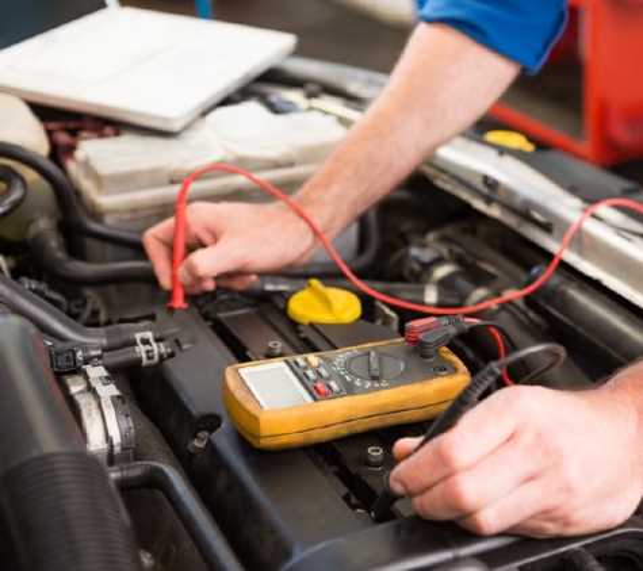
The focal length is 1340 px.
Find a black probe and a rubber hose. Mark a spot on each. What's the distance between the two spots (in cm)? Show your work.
Black probe: at (463, 407), depth ≈ 82.7 cm
Rubber hose: at (80, 268), depth ≈ 116.2 cm
Gap across the image ≈ 30.9 cm
Depth gap = 116.2 - 82.7 = 33.5 cm
Total distance = sqrt(gap across the image^2 + depth gap^2) = sqrt(30.9^2 + 33.5^2) = 45.6 cm
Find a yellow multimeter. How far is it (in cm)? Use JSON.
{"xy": [337, 394], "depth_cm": 93.9}
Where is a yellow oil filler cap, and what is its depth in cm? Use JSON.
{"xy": [324, 305], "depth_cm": 112.5}
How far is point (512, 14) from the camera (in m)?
1.280
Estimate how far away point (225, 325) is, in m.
1.108
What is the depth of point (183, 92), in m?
1.332
